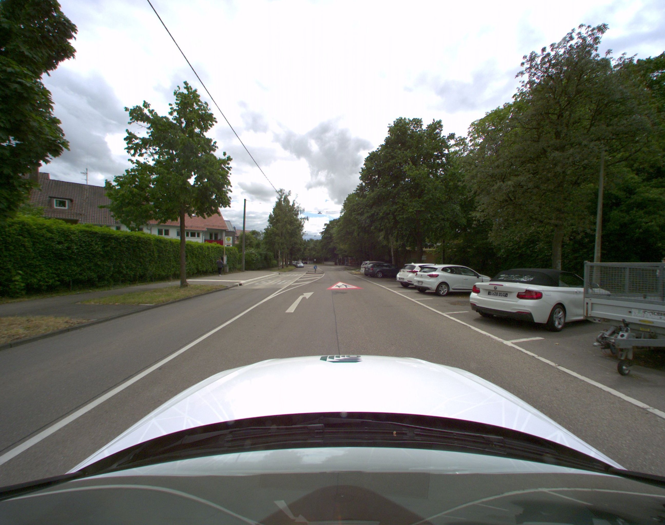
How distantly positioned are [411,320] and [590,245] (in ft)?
44.8

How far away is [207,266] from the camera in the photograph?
74.4 ft

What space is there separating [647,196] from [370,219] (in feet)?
49.2

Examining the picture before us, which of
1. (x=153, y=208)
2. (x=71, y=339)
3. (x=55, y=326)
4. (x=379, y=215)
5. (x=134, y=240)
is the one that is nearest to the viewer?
(x=71, y=339)

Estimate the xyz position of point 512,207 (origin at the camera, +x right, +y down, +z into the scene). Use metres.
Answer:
(7.28, -2.18, 10.32)

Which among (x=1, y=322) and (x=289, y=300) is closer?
(x=1, y=322)

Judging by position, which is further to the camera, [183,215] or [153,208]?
[183,215]

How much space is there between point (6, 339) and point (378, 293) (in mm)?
10853

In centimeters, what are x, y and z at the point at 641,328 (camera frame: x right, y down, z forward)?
(458, 101, 375)

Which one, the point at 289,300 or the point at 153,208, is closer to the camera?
the point at 289,300

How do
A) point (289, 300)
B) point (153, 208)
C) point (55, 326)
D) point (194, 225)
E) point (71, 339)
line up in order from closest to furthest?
point (71, 339), point (55, 326), point (289, 300), point (153, 208), point (194, 225)

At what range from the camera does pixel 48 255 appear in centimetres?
970

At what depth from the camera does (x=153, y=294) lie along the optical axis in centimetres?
1043

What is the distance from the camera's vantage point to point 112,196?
10.5 meters

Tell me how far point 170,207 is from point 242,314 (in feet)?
25.3

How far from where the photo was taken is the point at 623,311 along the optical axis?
3923mm

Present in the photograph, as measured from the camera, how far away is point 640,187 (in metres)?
11.6

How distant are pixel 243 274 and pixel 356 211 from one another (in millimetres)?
13564

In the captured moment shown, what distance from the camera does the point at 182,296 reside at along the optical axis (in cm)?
1033

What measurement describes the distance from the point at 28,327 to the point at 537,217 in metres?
16.8

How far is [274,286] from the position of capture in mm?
15673

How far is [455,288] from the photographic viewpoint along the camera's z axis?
37.7 ft

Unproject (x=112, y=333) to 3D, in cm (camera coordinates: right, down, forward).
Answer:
(-499, 159, 554)
